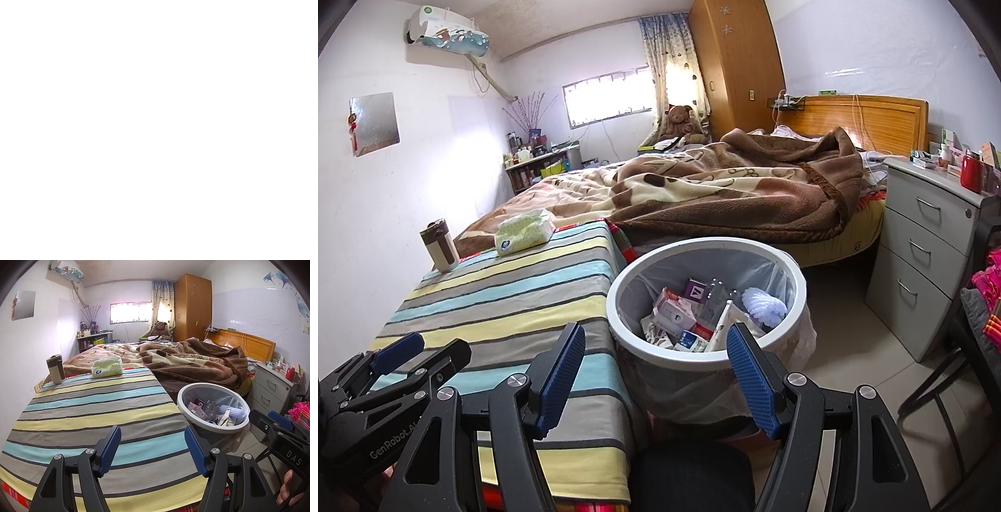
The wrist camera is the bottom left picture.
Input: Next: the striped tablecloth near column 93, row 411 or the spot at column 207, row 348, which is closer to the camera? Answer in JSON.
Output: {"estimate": "striped tablecloth near column 93, row 411"}
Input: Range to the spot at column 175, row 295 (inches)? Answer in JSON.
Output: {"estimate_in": 75.4}
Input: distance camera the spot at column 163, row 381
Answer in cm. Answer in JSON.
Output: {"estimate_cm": 64.4}
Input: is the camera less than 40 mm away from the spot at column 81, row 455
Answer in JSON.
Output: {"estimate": false}
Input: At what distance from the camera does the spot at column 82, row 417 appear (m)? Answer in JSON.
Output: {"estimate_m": 0.261}
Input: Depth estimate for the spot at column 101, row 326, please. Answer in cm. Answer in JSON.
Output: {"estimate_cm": 220.3}
